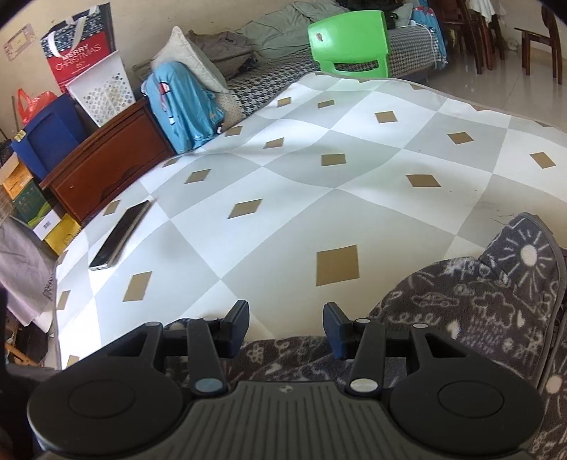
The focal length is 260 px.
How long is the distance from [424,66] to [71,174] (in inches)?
70.29

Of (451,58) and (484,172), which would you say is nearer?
(484,172)

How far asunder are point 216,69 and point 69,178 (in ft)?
2.00

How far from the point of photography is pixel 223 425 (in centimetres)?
4.3

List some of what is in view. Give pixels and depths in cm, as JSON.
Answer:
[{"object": "blue garment", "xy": [180, 105], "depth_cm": 58.0}, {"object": "green plastic chair", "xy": [349, 38], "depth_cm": 59.5}, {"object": "wooden cabinet", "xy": [106, 166], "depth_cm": 73.9}, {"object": "checked tablecloth", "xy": [283, 197], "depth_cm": 36.4}, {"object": "phone", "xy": [120, 235], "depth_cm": 40.2}]

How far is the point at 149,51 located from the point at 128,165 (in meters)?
0.69

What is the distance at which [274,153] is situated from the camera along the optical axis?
1.648 ft

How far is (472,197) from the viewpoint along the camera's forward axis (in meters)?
0.27

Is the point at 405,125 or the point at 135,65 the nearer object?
the point at 405,125

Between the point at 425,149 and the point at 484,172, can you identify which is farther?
the point at 425,149

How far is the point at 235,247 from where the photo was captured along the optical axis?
31.1 cm

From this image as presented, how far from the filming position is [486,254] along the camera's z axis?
0.532ft

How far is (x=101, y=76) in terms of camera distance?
585 mm

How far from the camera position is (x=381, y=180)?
1.114 ft

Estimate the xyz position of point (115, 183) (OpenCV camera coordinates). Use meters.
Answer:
(-0.613, -0.222, 0.793)

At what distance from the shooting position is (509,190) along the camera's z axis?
0.858 feet

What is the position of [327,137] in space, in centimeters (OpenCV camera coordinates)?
(8.7, -22.3, 51.0)

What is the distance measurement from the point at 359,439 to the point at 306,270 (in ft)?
0.75
